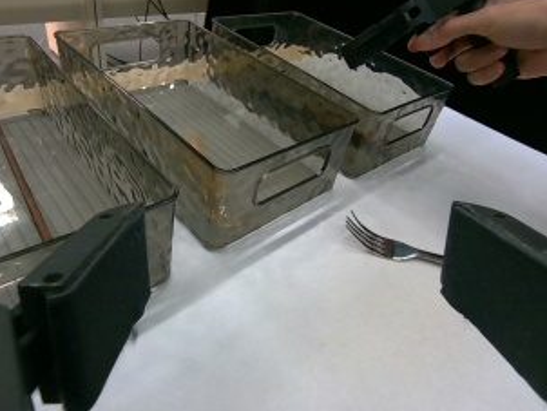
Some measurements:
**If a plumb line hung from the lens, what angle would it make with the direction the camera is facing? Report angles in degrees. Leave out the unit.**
50

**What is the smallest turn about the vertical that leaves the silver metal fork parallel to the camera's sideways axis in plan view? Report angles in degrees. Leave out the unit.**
30

